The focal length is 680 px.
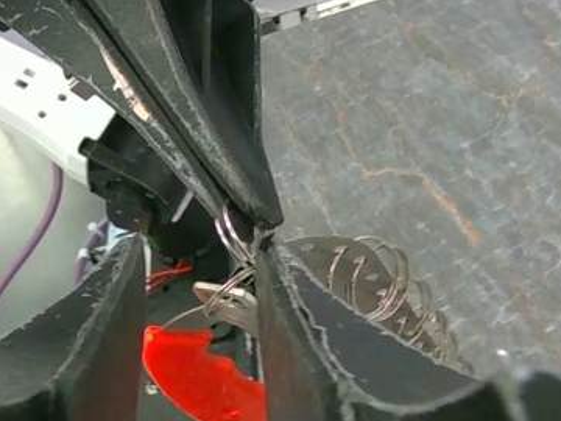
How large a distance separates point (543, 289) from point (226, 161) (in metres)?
0.349

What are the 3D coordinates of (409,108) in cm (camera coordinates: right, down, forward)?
(10.6, -8.6, 57.6)

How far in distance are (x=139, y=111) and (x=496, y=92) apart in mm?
448

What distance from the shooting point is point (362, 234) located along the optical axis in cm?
52.1

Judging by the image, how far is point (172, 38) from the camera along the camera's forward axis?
0.165 m

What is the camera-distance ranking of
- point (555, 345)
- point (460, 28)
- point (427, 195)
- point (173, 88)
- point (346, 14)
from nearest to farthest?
point (173, 88) < point (555, 345) < point (427, 195) < point (460, 28) < point (346, 14)

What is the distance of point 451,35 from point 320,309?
55.3 centimetres

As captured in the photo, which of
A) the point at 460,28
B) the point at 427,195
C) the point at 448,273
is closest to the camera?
the point at 448,273

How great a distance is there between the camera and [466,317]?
1.522 ft

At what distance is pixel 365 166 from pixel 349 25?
0.174 metres

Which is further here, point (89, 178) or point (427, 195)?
point (427, 195)

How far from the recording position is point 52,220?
62.3 centimetres

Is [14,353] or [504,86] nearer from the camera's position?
[14,353]

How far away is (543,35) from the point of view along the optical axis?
1.895ft

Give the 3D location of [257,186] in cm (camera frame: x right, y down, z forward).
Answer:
(-0.6, -0.6, 17.6)

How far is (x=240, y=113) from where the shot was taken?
19.6 centimetres

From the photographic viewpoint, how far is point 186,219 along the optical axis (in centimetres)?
50.0

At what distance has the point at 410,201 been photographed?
52.5cm

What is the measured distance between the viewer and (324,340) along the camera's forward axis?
9.0 cm

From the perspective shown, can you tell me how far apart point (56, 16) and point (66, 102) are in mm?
293

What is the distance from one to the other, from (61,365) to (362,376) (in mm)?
34

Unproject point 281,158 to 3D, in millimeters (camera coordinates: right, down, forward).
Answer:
(-1, -46, 586)

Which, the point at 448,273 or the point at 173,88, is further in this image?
the point at 448,273
